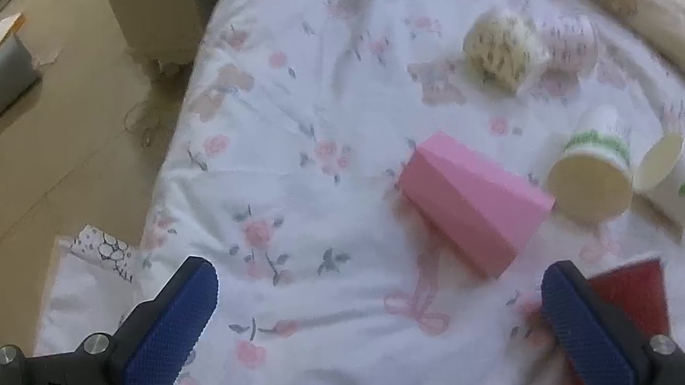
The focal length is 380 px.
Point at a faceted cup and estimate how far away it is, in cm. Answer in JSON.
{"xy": [473, 202], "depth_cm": 22.7}
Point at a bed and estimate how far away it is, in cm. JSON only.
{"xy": [352, 376], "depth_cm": 19.8}
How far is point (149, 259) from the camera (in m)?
0.22
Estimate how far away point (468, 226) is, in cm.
23.0
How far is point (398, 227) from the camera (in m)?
0.26
